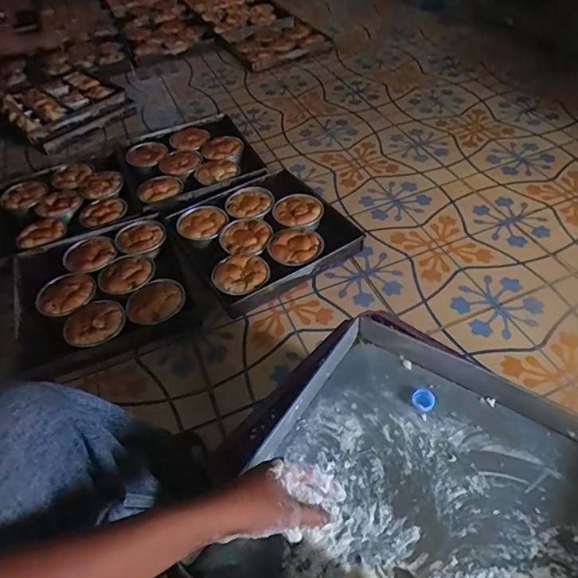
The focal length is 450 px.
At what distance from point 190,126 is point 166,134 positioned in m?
0.105

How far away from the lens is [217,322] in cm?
119.3

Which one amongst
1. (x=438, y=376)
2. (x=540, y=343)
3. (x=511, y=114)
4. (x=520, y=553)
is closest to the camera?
(x=520, y=553)

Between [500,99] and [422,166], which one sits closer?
[422,166]

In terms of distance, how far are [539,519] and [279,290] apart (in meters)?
0.778

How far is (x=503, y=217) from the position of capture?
4.505 feet

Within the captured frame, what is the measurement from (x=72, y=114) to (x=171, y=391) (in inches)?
56.21

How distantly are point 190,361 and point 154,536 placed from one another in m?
0.719

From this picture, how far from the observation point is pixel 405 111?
1.849 meters

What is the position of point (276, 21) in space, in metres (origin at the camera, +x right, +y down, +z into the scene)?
(-0.065, -1.410, 2.382)

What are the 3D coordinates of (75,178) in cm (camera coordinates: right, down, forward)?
(-77.2, -39.8, 163.0)

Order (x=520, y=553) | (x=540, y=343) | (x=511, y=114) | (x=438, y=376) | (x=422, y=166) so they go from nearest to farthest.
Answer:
(x=520, y=553)
(x=438, y=376)
(x=540, y=343)
(x=422, y=166)
(x=511, y=114)

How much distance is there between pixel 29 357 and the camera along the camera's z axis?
44.80 inches

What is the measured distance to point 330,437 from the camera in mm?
676

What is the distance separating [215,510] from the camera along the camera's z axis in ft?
1.403

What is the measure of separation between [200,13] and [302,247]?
1.757 meters

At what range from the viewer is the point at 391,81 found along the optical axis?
6.558 feet

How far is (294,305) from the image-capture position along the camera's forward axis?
121.8 centimetres

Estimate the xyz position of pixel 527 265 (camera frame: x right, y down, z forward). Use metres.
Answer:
(0.657, -0.065, 1.244)

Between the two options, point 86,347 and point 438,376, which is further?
point 86,347

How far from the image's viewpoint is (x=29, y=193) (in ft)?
5.531

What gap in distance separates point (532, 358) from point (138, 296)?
0.990 metres

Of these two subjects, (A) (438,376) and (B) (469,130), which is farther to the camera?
(B) (469,130)
